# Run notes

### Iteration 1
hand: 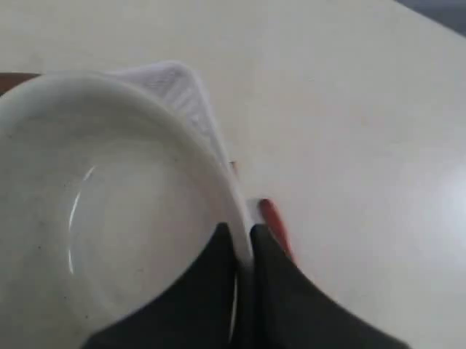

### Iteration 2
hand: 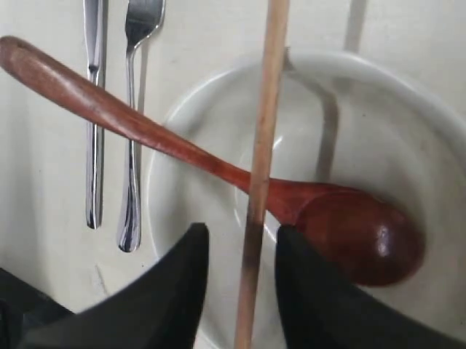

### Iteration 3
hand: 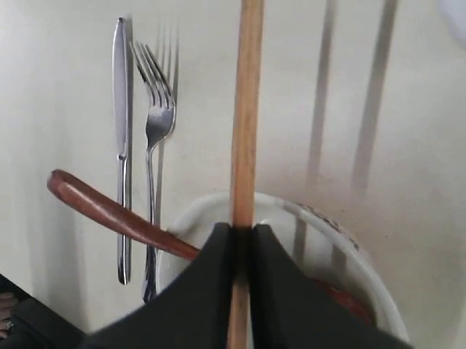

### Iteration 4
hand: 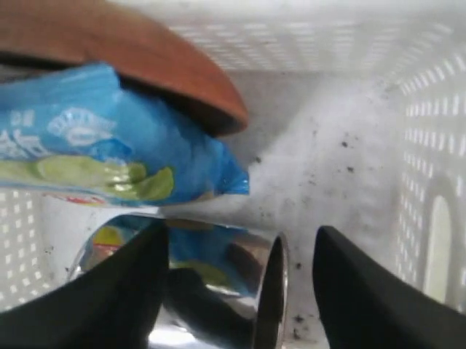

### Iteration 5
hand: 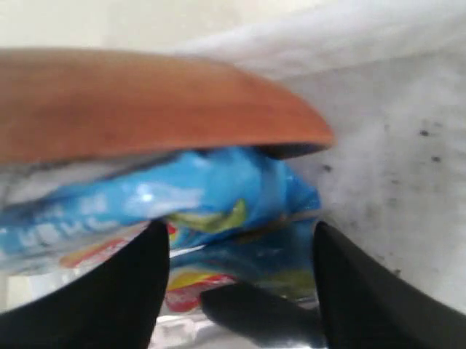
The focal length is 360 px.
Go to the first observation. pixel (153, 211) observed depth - 6.3 inches
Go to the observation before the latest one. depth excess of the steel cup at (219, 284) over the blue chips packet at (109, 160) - 1.7 inches
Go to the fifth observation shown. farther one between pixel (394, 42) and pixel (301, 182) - pixel (301, 182)
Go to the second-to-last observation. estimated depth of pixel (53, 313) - 2.5 inches
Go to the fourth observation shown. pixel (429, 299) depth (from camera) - 3.0 inches
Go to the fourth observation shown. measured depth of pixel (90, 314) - 2.5 inches
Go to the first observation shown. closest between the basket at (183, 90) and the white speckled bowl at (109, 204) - the white speckled bowl
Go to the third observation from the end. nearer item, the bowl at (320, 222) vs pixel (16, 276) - the bowl at (320, 222)
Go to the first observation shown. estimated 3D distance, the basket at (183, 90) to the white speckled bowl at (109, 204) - 7.7 inches
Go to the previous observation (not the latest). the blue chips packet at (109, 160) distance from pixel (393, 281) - 2.8 inches
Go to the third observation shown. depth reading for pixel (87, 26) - 10.9 inches
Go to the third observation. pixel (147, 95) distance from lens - 10.0 inches
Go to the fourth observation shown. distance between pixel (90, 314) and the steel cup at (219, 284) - 2.8 inches
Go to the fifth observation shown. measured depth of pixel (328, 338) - 4.0 inches
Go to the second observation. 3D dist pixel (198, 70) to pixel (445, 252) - 5.5 inches
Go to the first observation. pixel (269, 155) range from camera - 14.4 inches
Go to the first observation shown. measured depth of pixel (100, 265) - 6.3 inches
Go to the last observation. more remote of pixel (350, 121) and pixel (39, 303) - pixel (350, 121)
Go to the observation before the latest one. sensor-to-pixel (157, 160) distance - 3.8 inches
